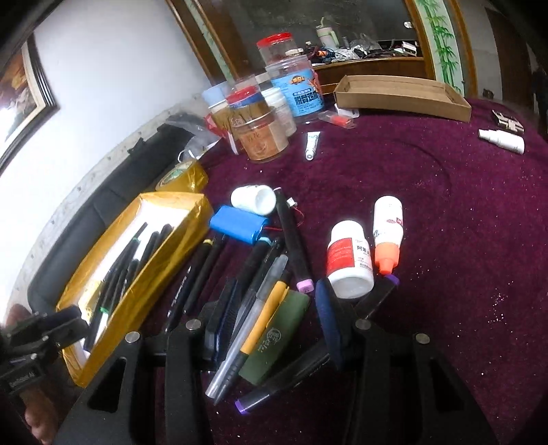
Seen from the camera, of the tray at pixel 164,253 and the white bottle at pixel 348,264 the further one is the tray.
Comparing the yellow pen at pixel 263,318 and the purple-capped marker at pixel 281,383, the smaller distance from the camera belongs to the purple-capped marker.
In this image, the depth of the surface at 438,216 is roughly 16.2 cm.
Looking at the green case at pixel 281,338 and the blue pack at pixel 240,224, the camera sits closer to the green case.
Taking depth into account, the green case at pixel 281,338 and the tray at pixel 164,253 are 16.8 cm apart.
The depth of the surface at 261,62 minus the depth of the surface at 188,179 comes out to 81.8 cm.
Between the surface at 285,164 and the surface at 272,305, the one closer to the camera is the surface at 272,305.
